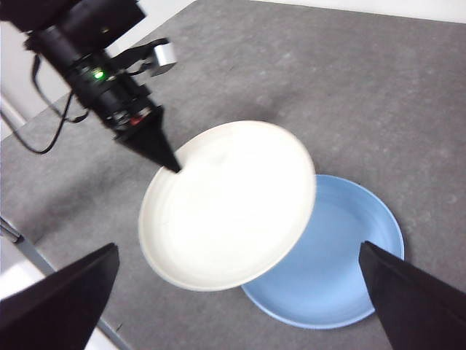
To tow the blue plate at <343, 277> toward the nearer side edge of the picture, do you pull it left?
=> No.
After a top-bottom mirror of this image, would the blue plate at <343, 277> sit in the right or left half?
=> Right.
